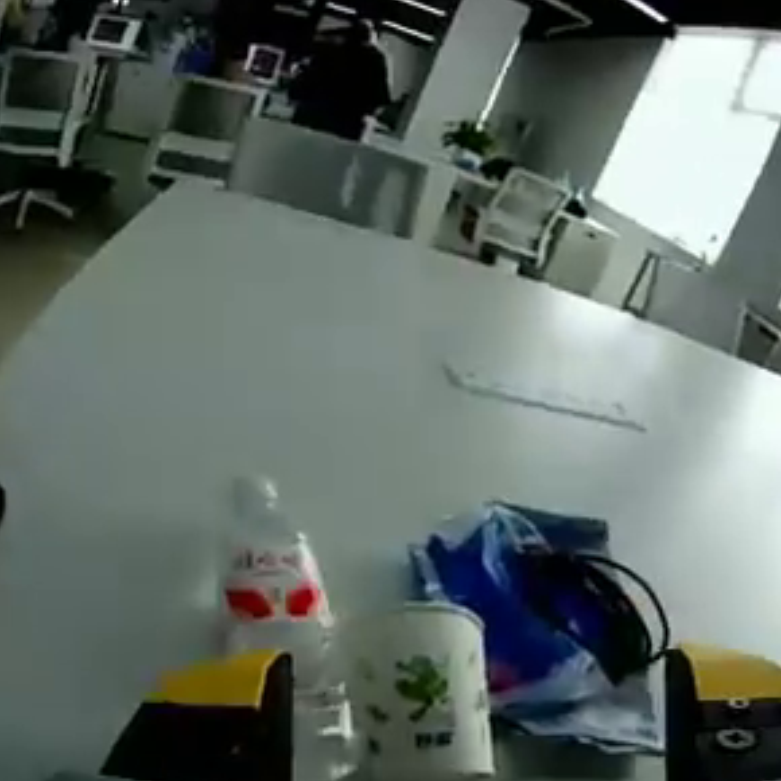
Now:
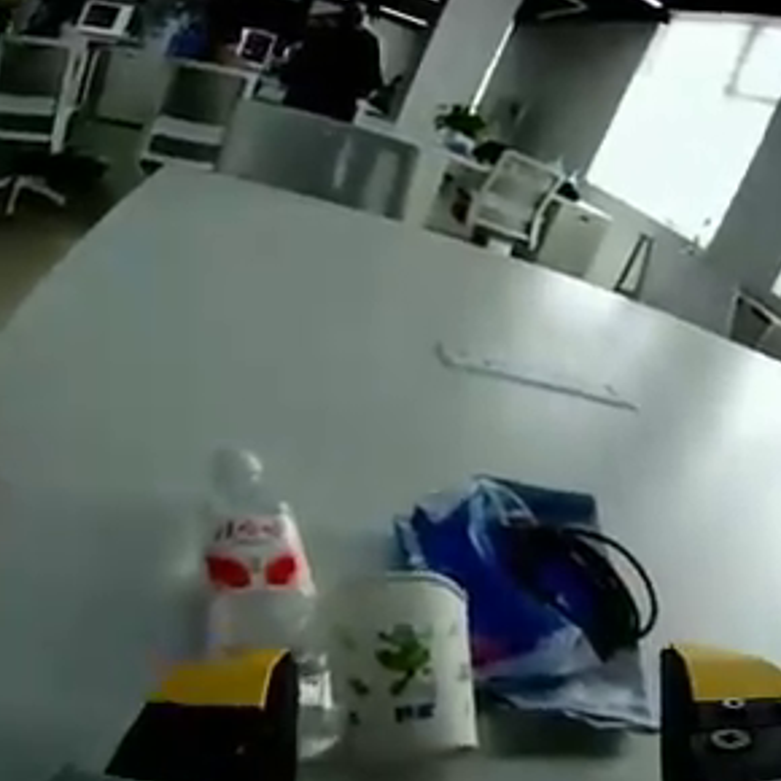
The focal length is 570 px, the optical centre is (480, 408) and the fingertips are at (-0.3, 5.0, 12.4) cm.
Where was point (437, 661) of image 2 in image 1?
[455, 690]
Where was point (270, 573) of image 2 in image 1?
[290, 604]
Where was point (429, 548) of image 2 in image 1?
[445, 575]
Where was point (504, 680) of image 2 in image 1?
[519, 706]
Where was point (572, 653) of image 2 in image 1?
[584, 678]
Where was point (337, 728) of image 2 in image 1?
[357, 756]
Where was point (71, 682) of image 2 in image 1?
[83, 702]
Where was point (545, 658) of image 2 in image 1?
[558, 684]
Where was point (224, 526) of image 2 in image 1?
[243, 556]
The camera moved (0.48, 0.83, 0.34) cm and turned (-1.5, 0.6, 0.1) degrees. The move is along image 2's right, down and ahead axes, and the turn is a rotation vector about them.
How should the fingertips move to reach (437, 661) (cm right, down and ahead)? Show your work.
Match in image 1: (455, 690)
Lens distortion: significant, but it mostly cancels in the depth
With the camera's turn undone = (455, 690) rotated by (1.5, -0.6, -0.1) degrees = (450, 672)
Disparity in x = 450 - 437 = 13 px
Pixels from centre = 450 - 480 = -30 px
Depth = (focal length · move right - pixels from centre · move ahead) / disparity = (570 · 0.48 - (-30) · 0.34) / 13 = (273.6 - (-10.2)) / 13 = 283.8 / 13 = 21.8 cm
Right of the camera ≈ -1.7 cm
Down from the camera ≈ 10.4 cm
Offset = (right, down, depth) - fingertips = (-1.7, 10.4, 21.8) - (-0.3, 5.0, 12.4) = (-1.4, 5.4, 9.4) cm
Between the fingers? no
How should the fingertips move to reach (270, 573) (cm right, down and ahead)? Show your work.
Match in image 1: (290, 604)
Lens distortion: significant, but it mostly cancels in the depth
With the camera's turn undone = (290, 604) rotated by (1.5, -0.6, -0.1) degrees = (285, 588)
Disparity in x = 285 - 270 = 15 px
Pixels from centre = 285 - 480 = -195 px
Depth = (focal length · move right - pixels from centre · move ahead) / disparity = (570 · 0.48 - (-195) · 0.34) / 15 = (273.6 - (-66.3)) / 15 = 339.9 / 15 = 22.7 cm
Right of the camera ≈ -9.0 cm
Down from the camera ≈ 7.1 cm
Offset = (right, down, depth) - fingertips = (-9.0, 7.1, 22.7) - (-0.3, 5.0, 12.4) = (-8.7, 2.1, 10.3) cm
Between the fingers? no
